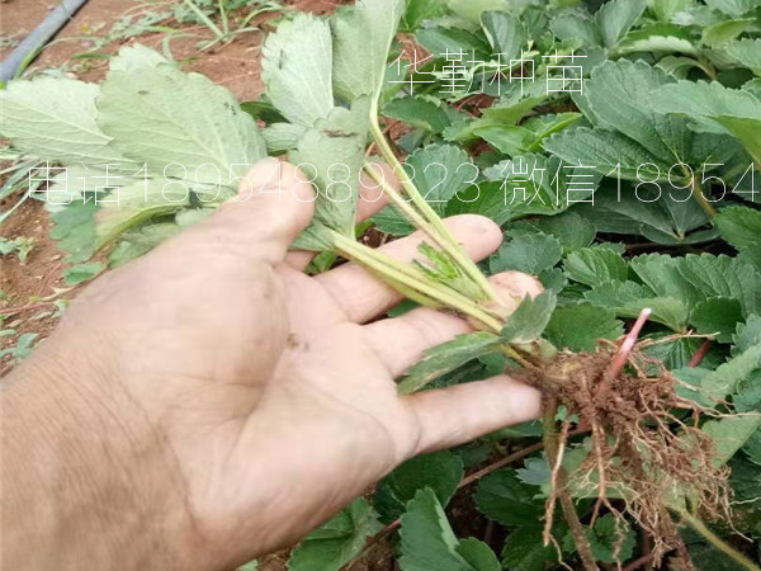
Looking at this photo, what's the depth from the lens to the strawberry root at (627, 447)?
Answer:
Around 37.9 cm
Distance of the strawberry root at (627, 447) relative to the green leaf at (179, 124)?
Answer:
Around 17.7 cm
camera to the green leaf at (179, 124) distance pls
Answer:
Around 40.5 cm
